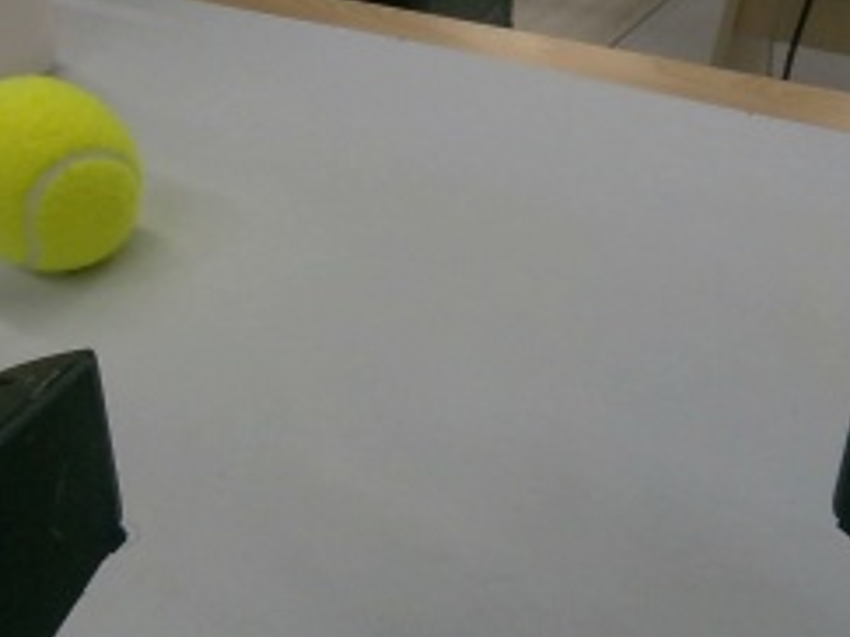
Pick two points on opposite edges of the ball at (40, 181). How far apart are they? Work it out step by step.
Real size ≈ 6.4 cm
Opposite edges: (40, 78), (40, 271)
Size in the image = 271 − 78 = 193 px
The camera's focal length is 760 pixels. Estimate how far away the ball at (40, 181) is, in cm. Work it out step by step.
Distance = focal length × real size / size in the image = 760 × 6.4 / 193 = 25.2 cm
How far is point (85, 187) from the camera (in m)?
0.25
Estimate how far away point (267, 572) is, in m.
0.19
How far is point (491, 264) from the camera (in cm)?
28.8
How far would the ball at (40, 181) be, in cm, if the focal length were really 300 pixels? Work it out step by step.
Distance = focal length × real size / size in the image = 300 × 6.4 / 193 = 9.9 cm
